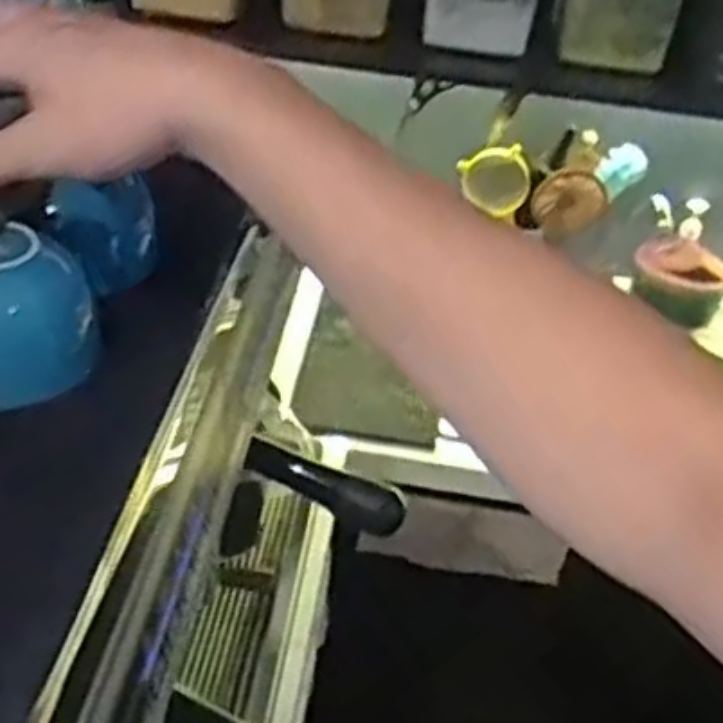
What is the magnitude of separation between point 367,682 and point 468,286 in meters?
1.466

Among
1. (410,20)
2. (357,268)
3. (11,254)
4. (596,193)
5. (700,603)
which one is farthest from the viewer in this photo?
(596,193)

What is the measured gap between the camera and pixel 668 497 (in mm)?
358

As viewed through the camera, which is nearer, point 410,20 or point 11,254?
point 11,254

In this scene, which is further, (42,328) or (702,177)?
(702,177)

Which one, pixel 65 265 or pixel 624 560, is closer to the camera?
pixel 624 560

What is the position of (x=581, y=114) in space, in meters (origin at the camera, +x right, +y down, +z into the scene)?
(0.324, -0.361, 1.566)

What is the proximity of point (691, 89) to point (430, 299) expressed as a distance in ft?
3.879

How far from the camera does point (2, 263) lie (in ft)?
1.500

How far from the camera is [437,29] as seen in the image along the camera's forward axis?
1.314m

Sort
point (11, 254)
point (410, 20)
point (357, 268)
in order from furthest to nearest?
1. point (410, 20)
2. point (11, 254)
3. point (357, 268)

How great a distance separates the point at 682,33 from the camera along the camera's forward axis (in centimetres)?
139.3

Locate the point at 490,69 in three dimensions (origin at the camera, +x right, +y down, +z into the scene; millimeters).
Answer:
(162, -367, 1347)

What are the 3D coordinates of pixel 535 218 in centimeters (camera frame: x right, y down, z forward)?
(26.3, -21.5, 159.6)

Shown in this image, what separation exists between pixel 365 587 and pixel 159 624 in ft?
4.122

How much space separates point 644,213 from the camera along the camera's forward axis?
5.096 feet

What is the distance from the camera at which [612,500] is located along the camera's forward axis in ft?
1.240

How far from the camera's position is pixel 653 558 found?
1.224 feet

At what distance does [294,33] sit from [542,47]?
31.4 cm

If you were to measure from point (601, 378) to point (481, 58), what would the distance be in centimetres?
104.2

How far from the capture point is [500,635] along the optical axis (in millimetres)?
1609

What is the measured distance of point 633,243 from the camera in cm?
159.3

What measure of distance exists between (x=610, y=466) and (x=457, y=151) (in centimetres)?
129.7
